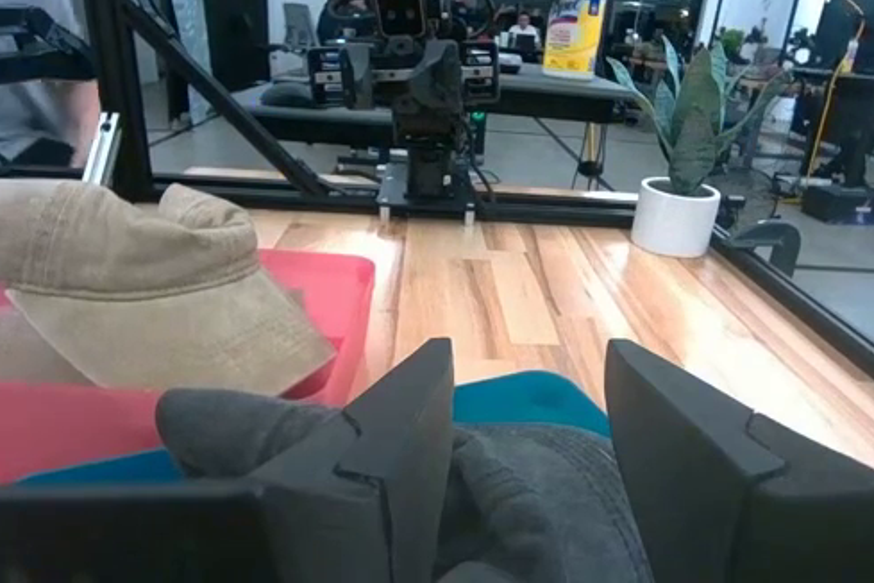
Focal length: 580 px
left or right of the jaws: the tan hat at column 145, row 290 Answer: Left.
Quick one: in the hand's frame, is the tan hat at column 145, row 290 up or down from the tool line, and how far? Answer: 6.8 centimetres down.
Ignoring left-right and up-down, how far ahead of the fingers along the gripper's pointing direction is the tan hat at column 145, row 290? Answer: 19.1 centimetres.
